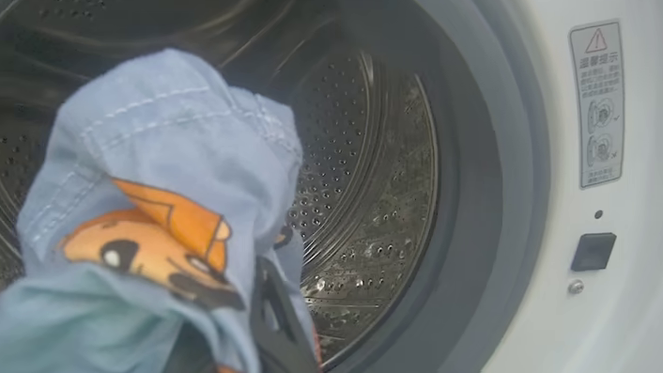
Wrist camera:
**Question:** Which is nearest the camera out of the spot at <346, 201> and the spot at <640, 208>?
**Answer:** Measured from the camera, the closer of the spot at <346, 201> and the spot at <640, 208> is the spot at <640, 208>.

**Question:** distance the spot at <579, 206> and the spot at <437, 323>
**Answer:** The estimated distance from the spot at <437, 323> to the spot at <579, 206> is 10.2 centimetres.

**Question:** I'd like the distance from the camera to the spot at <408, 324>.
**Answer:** Measured from the camera, the spot at <408, 324> is 31.0 centimetres away.

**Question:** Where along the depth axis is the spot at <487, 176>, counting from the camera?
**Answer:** The spot at <487, 176> sits 25.2 centimetres from the camera.

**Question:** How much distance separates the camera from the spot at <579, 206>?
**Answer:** The spot at <579, 206> appears at a camera distance of 26.9 centimetres.

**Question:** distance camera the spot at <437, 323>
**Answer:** Relative to the camera, the spot at <437, 323> sits at a depth of 29.2 centimetres.

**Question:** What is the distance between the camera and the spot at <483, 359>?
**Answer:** Relative to the camera, the spot at <483, 359> sits at a depth of 28.5 centimetres.

